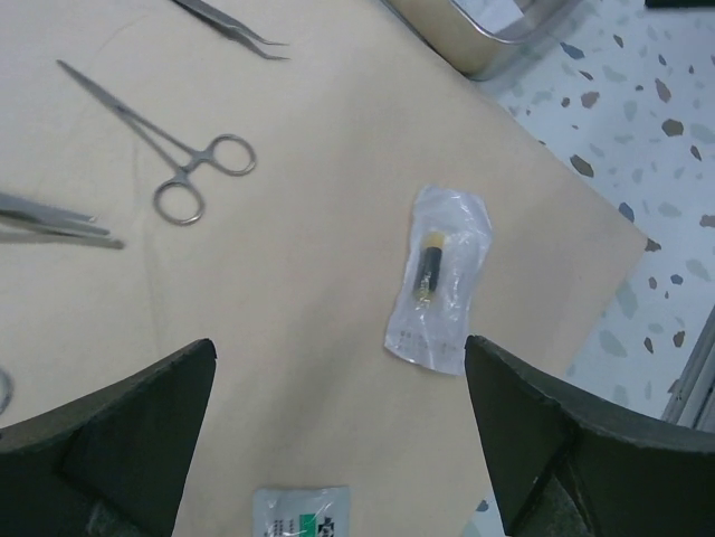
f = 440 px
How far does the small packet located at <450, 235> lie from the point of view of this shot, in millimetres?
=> around 269 mm
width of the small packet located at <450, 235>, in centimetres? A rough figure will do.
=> around 4 cm
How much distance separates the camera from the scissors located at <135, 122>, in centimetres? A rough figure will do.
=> around 25 cm
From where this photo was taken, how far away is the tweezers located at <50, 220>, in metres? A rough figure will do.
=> around 0.22 m
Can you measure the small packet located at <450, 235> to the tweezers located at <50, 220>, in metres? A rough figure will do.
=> around 0.22 m
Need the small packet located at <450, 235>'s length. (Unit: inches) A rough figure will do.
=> around 4 in
